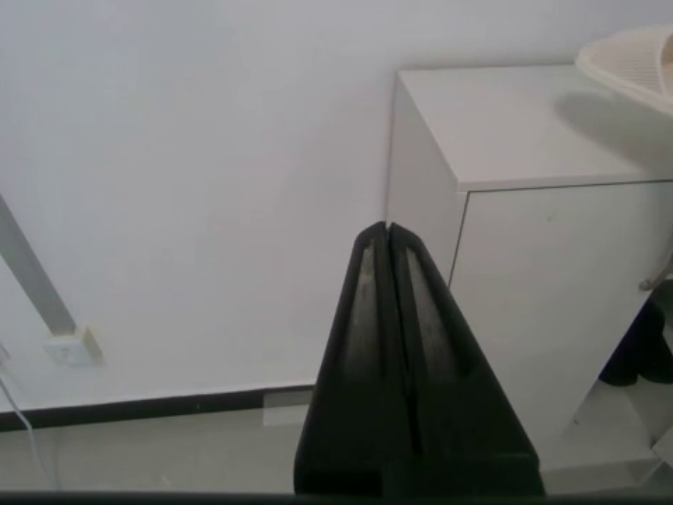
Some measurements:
What's the distance from my viewpoint to pixel x=443, y=34? Round it.
In this image, the depth of pixel x=443, y=34 is roughly 50 centimetres.

What's the distance from my viewpoint to pixel x=558, y=93? Round it.
In this image, the depth of pixel x=558, y=93 is roughly 45 centimetres.

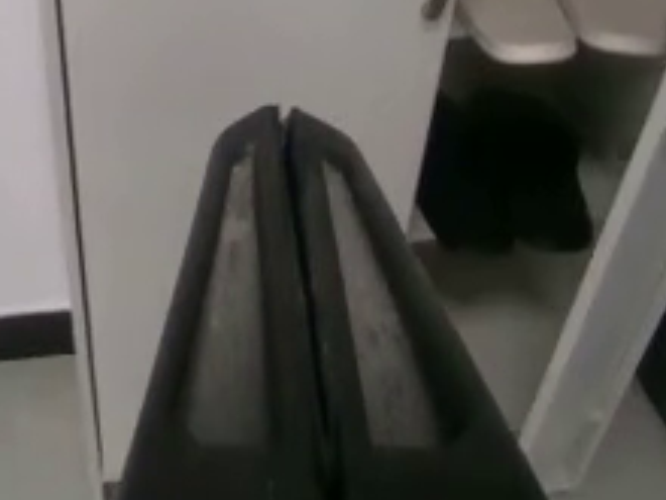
What's the distance from my viewpoint to pixel x=74, y=62? Round it.
In this image, the depth of pixel x=74, y=62 is roughly 49 centimetres.

What's the distance from my viewpoint to pixel x=210, y=110? Round it.
In this image, the depth of pixel x=210, y=110 is roughly 54 centimetres.

